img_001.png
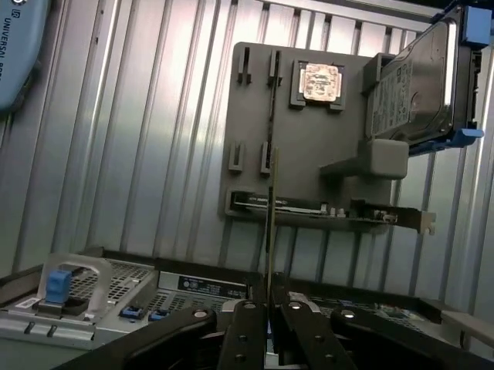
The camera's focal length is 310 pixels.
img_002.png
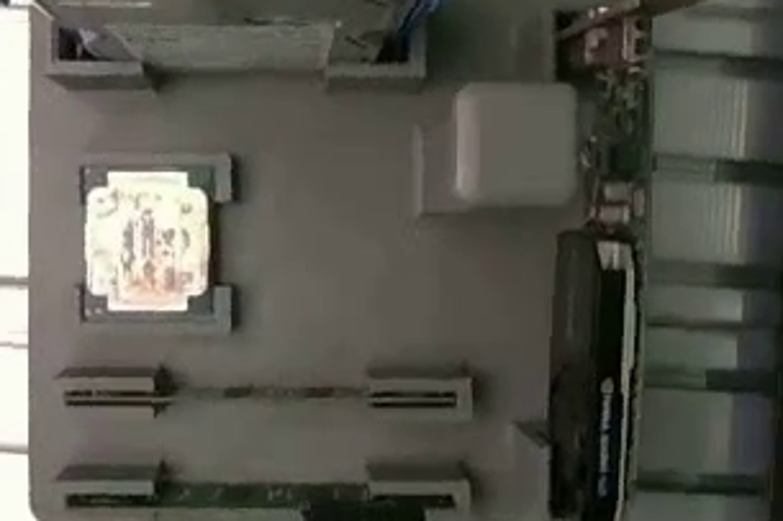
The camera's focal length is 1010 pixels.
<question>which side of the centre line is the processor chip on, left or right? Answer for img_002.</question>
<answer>Left.</answer>
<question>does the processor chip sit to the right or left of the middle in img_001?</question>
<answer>Right.</answer>
